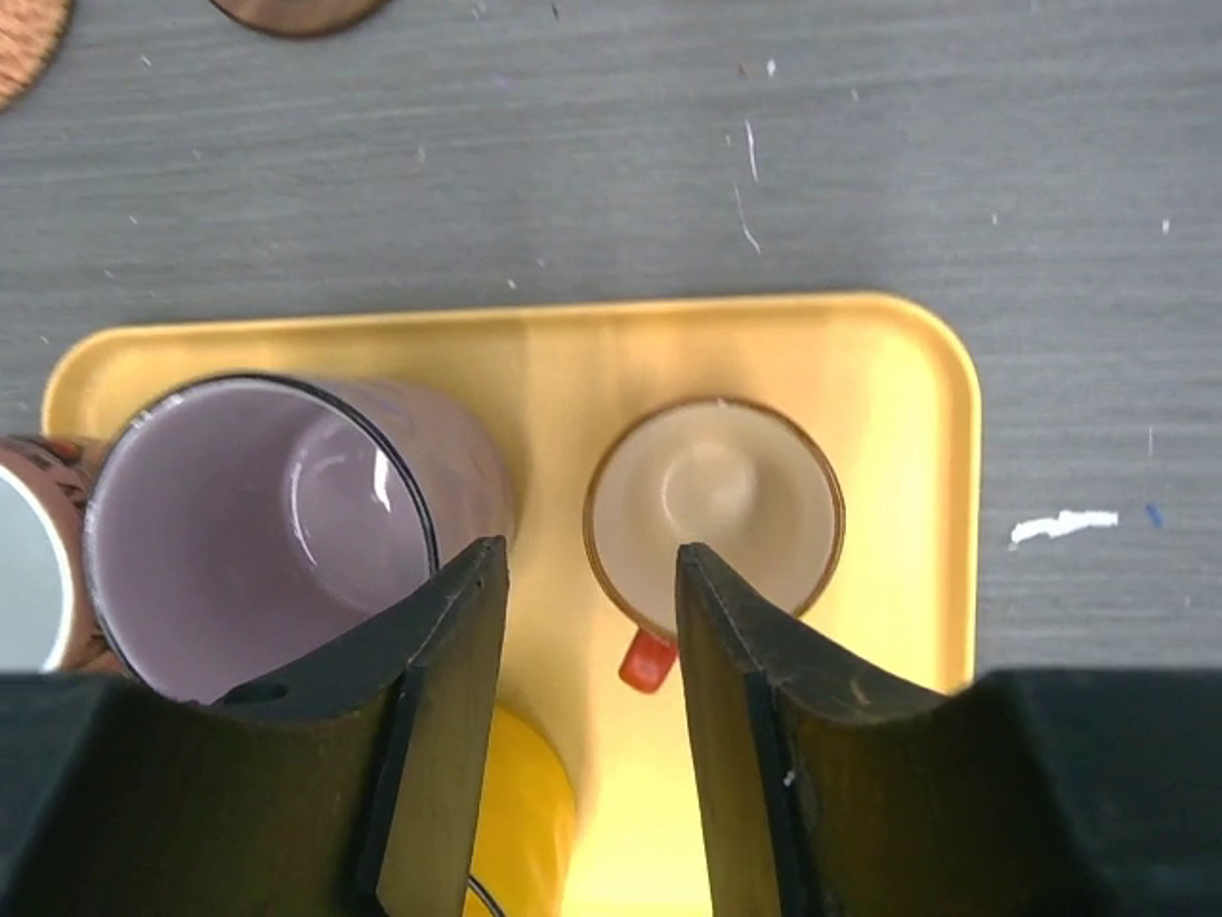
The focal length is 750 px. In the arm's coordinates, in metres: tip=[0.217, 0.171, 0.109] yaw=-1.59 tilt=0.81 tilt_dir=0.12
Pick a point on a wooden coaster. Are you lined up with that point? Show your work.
Wooden coaster: at (35, 48)
Spot straight below the gripper: (624, 516)
Gap right in the image ≈ -0.203 m
Gap up in the image ≈ 0.150 m
Image right, in the arm's axes = (cos(yaw), sin(yaw)) = (cos(-1.59), sin(-1.59)) = (-0.019, -1.000)
Image up, in the arm's axes = (-sin(yaw), cos(yaw)) = (1.000, -0.019)
Move = gap right × image right + gap up × image up = -0.203 × (-0.019, -1.000) + 0.150 × (1.000, -0.019) = (0.154, 0.200) m
Goal = tip + move = (0.217, 0.171) + (0.154, 0.200) = (0.371, 0.371) m
Distance to move = √(0.154² + 0.200²) = 0.252 m
Lined up (within 0.02 m)? 0.252 ≥ 0.02, so no
